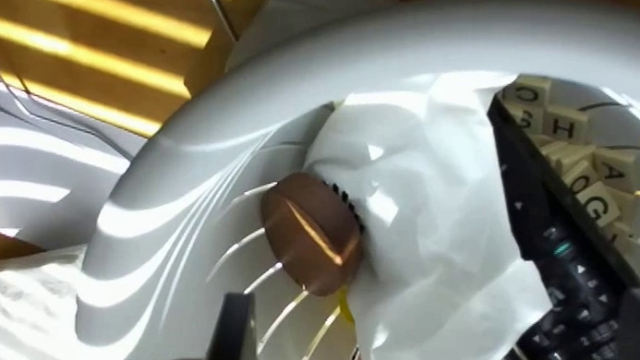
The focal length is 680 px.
Give me the depth of the spot at column 548, row 255. [cm] Use a full sentence.
The spot at column 548, row 255 appears at a camera distance of 26.2 cm.
Tell me the distance between the spot at column 621, row 151 and the spot at column 403, row 281. [cm] Use a full sentence.
The 3D distance between the spot at column 621, row 151 and the spot at column 403, row 281 comes to 10.9 cm.
is the spot at column 621, row 151 nearer to camera compared to the spot at column 55, row 342
Yes or no?
yes
For this image, determine the depth of the spot at column 238, row 323. [cm] Use a full sentence.
The range from the camera to the spot at column 238, row 323 is 13.7 cm.
I want to know how far the spot at column 192, row 248 is from the camera. [cm] Use a full sentence.
The spot at column 192, row 248 lies at roughly 25.8 cm from the camera.
